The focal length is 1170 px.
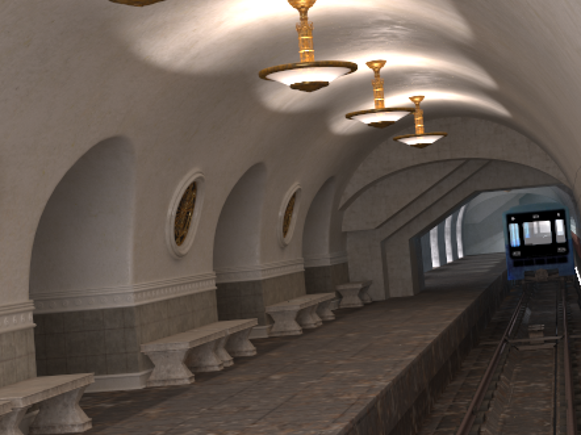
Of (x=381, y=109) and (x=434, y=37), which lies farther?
(x=381, y=109)

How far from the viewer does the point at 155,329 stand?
1473 cm

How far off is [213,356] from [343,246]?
1248cm

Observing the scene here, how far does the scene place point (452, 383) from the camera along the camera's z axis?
1952 cm

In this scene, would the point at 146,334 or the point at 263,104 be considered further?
the point at 263,104

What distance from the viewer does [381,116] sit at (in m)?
16.1

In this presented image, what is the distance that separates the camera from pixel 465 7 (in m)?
9.98

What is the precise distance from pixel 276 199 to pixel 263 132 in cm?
321

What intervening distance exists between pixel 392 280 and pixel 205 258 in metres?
12.2

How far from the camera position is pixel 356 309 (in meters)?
25.1

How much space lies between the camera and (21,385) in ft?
35.1

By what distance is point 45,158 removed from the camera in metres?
11.2

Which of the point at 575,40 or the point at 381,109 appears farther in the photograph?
the point at 381,109

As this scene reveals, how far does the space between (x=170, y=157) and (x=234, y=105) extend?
132cm

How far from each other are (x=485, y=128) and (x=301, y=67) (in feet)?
48.8

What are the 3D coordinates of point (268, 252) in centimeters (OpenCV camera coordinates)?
(-37, 61, 2053)

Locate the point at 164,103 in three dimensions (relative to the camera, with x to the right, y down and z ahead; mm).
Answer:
(-1395, -1282, 13122)

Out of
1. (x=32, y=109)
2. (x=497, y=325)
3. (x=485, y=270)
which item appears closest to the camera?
(x=32, y=109)

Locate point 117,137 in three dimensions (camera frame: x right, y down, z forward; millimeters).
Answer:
(-1846, -867, 12673)

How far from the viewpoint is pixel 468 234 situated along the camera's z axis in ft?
207

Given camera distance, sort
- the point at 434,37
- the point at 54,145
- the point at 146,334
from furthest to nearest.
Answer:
the point at 146,334
the point at 434,37
the point at 54,145

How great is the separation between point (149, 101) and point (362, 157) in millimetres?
13311

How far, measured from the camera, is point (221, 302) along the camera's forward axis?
65.9ft
